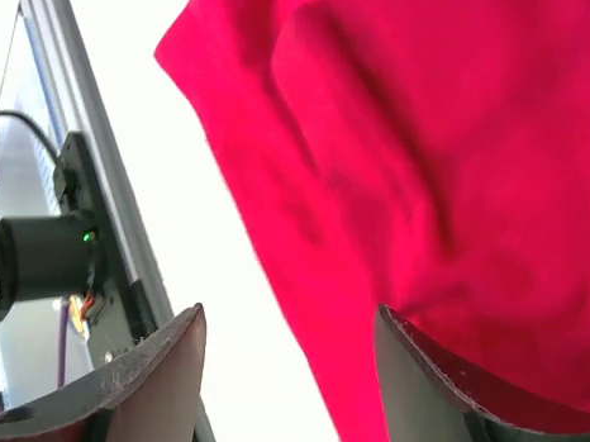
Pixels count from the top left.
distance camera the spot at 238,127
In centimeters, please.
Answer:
24 centimeters.
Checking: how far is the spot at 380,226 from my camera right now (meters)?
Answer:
0.17 meters.
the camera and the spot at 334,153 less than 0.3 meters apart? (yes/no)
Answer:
Yes.
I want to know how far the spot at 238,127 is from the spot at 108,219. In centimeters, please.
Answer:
18 centimeters.
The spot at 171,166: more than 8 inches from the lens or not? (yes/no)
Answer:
Yes.
